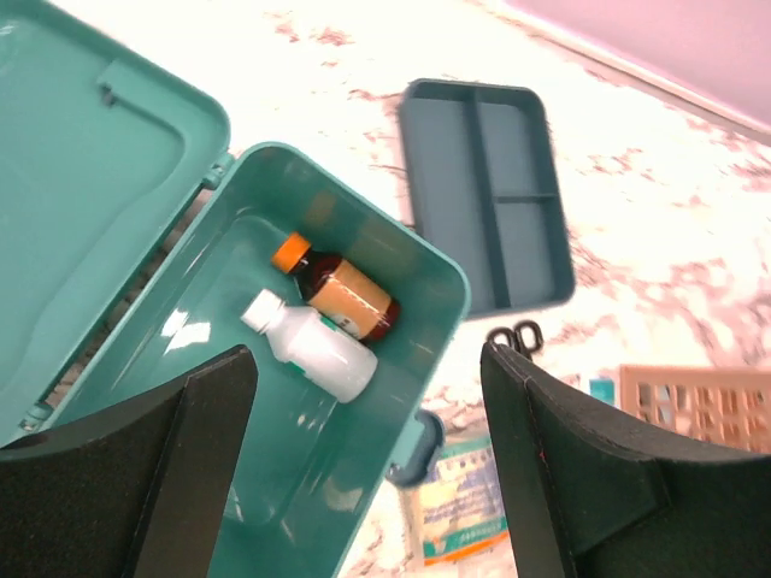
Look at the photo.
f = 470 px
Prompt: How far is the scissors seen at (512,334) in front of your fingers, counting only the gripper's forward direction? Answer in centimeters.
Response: Approx. 17.5 cm.

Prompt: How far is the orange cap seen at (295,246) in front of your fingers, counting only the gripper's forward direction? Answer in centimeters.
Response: Approx. 16.3 cm.

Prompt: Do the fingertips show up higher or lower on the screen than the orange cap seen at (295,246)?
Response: In the picture, the fingertips appear lower than the orange cap seen at (295,246).

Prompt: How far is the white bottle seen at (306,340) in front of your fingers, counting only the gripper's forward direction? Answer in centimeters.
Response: Approx. 10.5 cm.

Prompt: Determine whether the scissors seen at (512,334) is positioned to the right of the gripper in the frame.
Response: Yes

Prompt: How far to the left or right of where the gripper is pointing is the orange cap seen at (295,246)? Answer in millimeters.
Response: 59 mm left, approximately.

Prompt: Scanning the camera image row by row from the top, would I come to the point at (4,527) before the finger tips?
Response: No.

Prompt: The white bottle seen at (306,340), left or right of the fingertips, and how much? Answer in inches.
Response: I'd say 1.9 in left.

